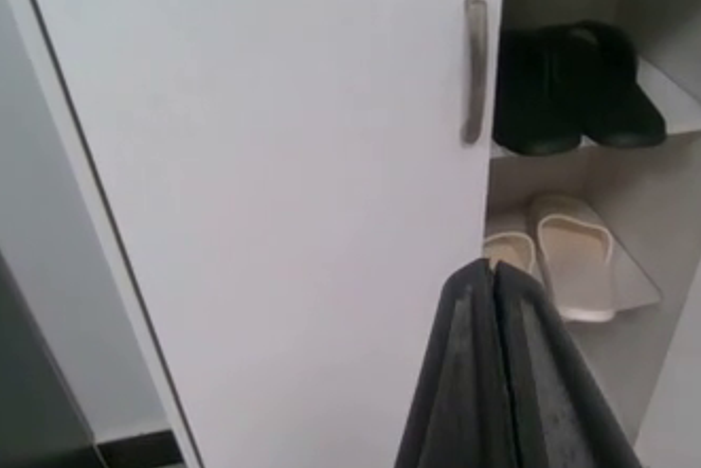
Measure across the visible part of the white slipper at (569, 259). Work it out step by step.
Real span: about 8.2 cm
Edge pixels: (543, 266), (613, 249)
Span in pixels = sqrt((613 - 543)^2 + (266 - 249)^2) = 72 px
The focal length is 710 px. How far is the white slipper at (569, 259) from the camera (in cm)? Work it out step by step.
Depth = focal length * real span / span in pixels = 710 * 8.2 / 72 = 80.9 cm
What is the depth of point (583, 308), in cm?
69.9
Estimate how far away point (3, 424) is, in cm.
66.5
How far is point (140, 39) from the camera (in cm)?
35.2
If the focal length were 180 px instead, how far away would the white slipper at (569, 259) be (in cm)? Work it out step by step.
Depth = focal length * real span / span in pixels = 180 * 8.2 / 72 = 20.5 cm
